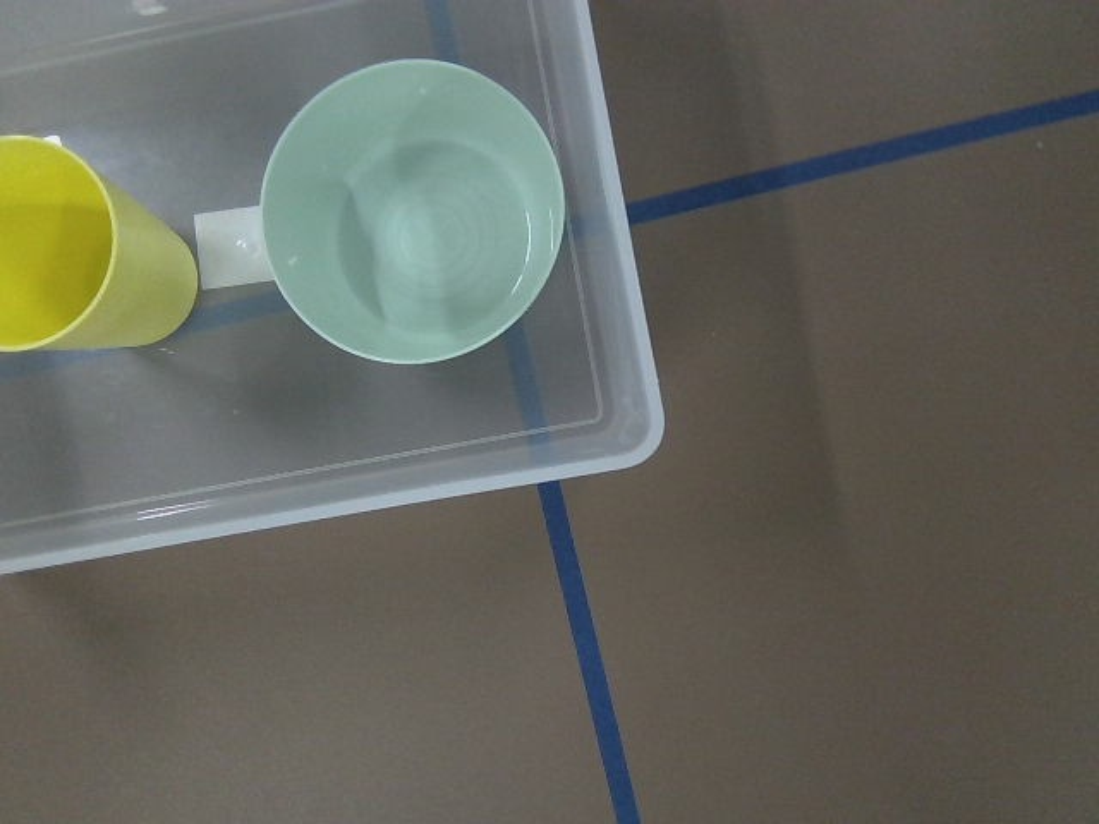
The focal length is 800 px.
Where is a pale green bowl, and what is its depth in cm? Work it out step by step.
Position in the image: (414, 198)
Edge pixels: (269, 259), (554, 164)
Apparent size = √((554 − 269)² + (259 − 164)²) = 300 px
Actual size ≈ 12.0 cm
Depth = focal length × actual size / apparent size = 800 × 12.0 / 300 = 32.0 cm
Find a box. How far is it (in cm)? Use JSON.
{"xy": [237, 424], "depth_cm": 35.1}
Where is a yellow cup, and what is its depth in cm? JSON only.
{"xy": [71, 265], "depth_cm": 34.3}
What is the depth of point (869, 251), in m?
0.350
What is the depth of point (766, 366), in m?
0.350
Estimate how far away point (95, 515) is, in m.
0.349
